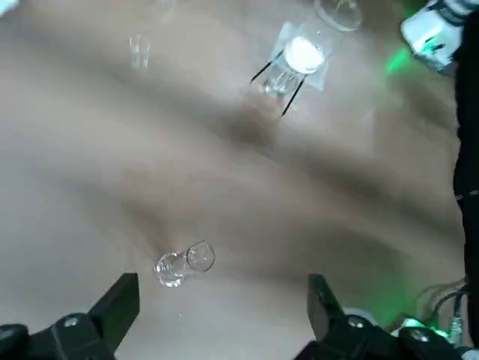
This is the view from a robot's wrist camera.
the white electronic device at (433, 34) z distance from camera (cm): 95.1
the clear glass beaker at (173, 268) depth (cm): 50.7
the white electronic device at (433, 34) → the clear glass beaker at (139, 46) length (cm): 93.6
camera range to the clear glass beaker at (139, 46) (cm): 63.4
